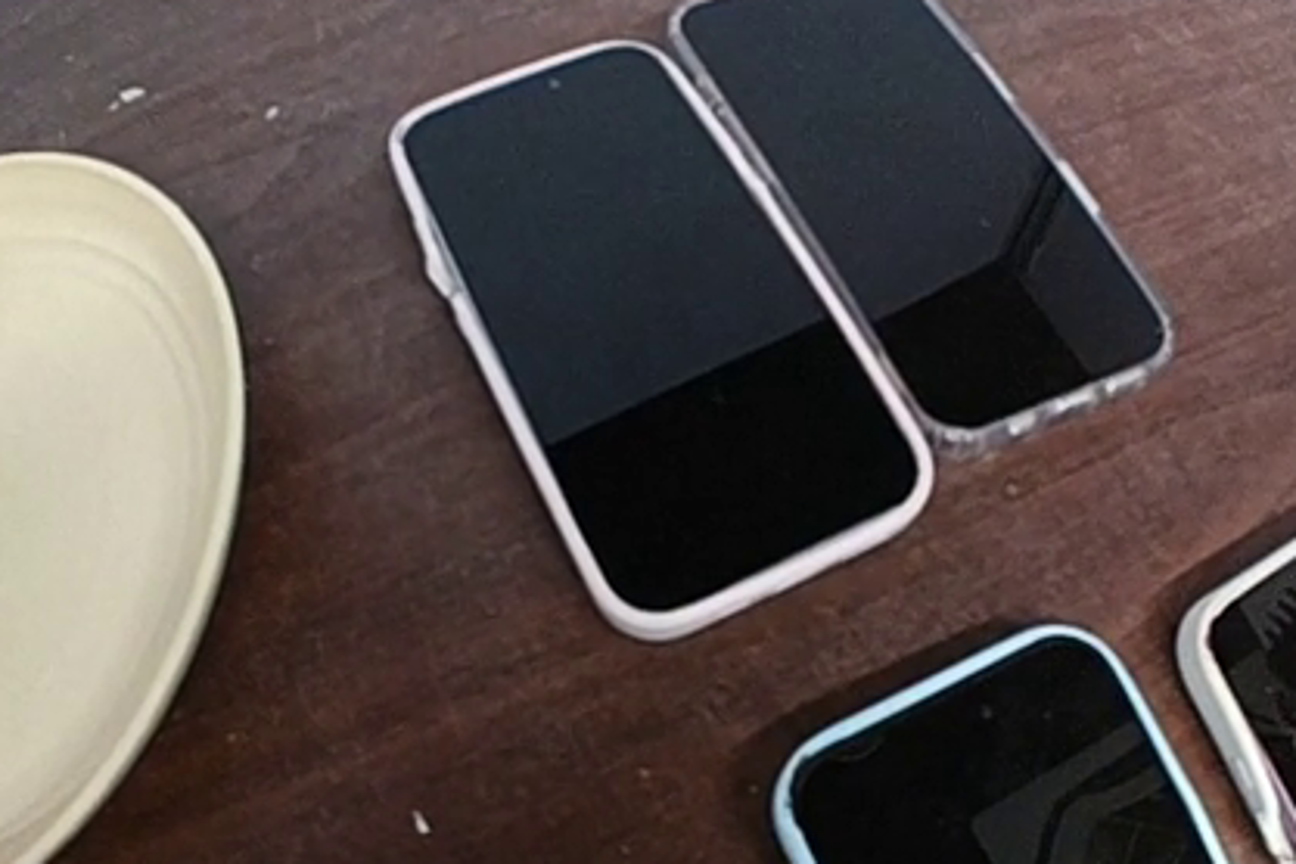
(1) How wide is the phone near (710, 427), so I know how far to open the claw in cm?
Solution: 7.6
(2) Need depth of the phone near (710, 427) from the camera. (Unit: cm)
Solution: 21.4
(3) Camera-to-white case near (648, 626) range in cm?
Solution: 20.1
